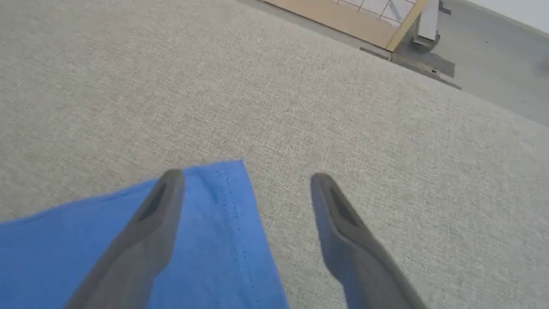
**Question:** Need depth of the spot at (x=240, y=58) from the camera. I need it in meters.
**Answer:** 0.209

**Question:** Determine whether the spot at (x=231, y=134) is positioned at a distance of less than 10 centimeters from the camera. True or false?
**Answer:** False.

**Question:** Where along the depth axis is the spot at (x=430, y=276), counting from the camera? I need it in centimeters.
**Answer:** 16.7

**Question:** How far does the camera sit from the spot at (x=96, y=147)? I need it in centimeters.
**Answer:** 16.0

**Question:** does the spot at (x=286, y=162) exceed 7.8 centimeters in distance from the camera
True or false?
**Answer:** True.

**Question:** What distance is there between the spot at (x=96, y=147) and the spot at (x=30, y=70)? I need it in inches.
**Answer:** 2.8

